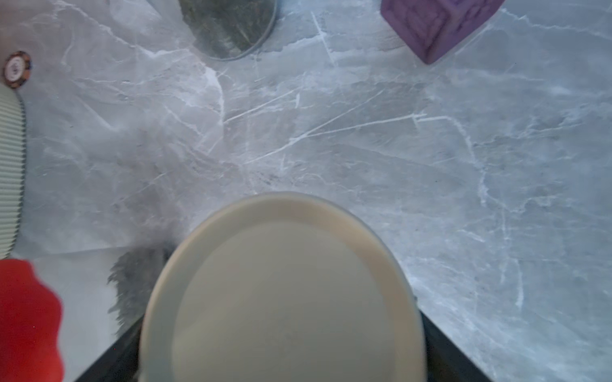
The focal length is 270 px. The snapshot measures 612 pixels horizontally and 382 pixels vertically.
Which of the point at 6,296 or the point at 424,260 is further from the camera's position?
the point at 424,260

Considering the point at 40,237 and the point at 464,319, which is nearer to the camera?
the point at 464,319

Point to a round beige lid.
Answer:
[280, 309]

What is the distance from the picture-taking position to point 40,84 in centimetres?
26.2

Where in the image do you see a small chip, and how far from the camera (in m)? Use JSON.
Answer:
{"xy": [16, 68], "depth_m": 0.267}

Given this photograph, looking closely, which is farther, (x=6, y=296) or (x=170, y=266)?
(x=6, y=296)

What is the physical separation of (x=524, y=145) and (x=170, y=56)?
11.33 inches

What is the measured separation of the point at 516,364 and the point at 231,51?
0.276m

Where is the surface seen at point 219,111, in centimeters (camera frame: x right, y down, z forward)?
(-7.6, -6.5, 22.6)

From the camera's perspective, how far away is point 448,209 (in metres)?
0.195

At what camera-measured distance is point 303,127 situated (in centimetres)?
21.3

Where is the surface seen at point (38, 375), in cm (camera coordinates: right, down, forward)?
(-10.6, 6.8, 10.3)

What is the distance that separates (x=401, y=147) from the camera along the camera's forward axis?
201mm

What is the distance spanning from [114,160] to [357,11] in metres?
0.249

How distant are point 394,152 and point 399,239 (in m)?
0.058

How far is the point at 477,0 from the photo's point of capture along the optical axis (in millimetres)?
149

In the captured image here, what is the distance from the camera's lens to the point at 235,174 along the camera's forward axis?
220 mm

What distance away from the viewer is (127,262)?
0.171 metres

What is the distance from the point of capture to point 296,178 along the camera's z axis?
212 mm
